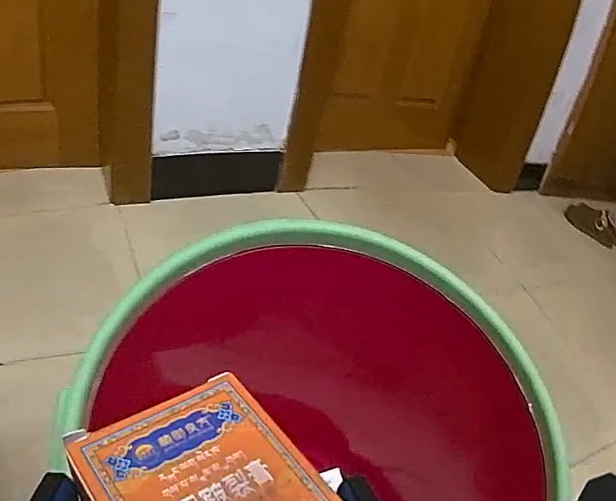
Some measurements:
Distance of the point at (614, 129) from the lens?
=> about 1913 mm
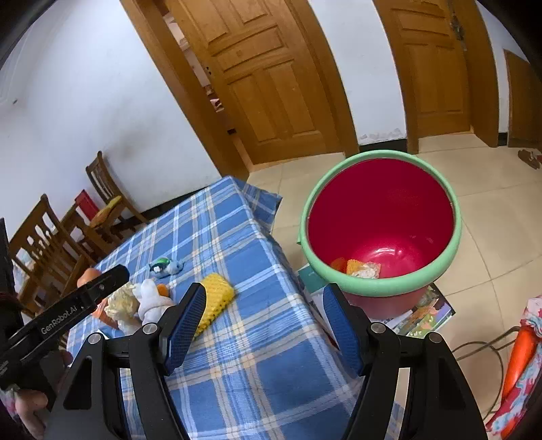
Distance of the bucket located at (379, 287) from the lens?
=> about 187 mm
